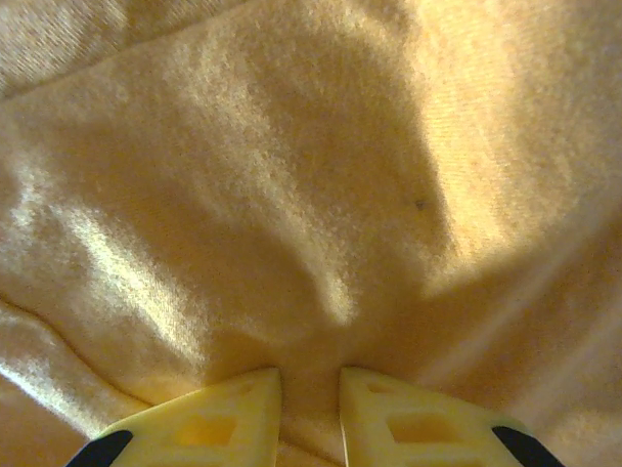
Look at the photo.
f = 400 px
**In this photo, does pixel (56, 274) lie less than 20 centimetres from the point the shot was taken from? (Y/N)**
Y

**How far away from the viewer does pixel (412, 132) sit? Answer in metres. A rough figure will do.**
0.07

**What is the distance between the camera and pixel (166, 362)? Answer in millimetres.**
82

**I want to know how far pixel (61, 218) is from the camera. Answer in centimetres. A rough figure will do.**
8

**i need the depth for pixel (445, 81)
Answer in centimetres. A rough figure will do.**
6

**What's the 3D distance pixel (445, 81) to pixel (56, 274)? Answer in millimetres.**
83

